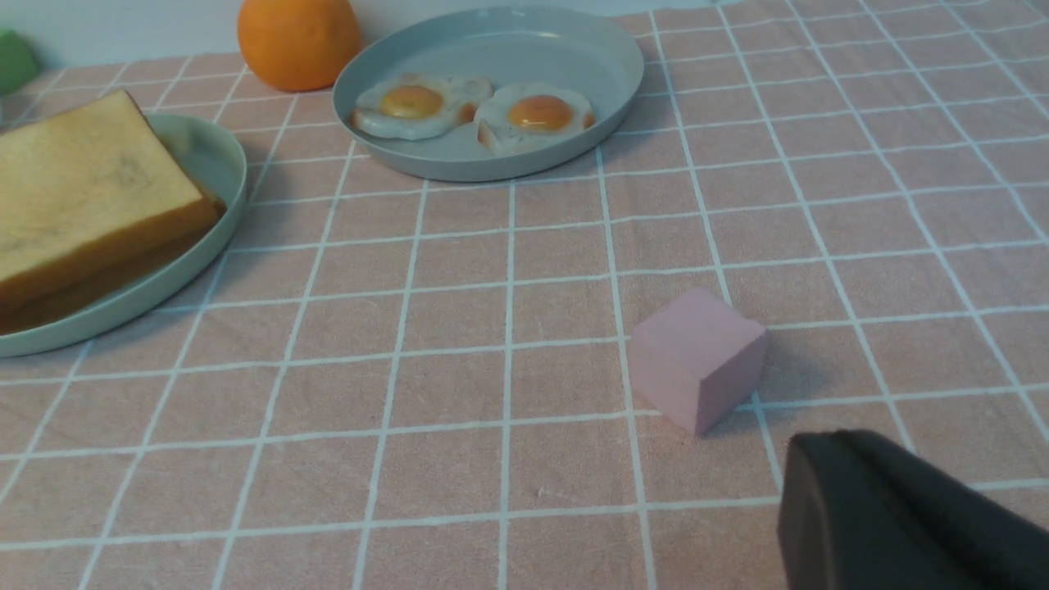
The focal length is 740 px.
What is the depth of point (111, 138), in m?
0.43
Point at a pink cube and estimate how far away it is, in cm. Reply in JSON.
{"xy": [697, 356], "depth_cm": 28.5}
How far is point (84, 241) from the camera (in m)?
0.40
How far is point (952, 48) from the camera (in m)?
0.53
